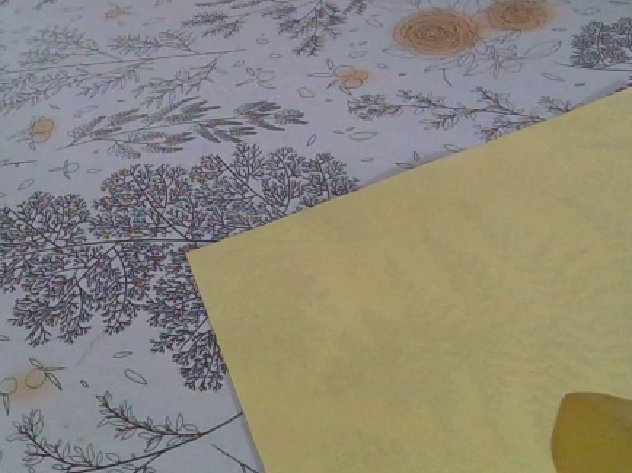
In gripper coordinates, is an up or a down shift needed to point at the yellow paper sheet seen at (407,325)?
Shift down.

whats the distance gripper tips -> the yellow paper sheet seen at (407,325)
The yellow paper sheet is 3.7 inches away.

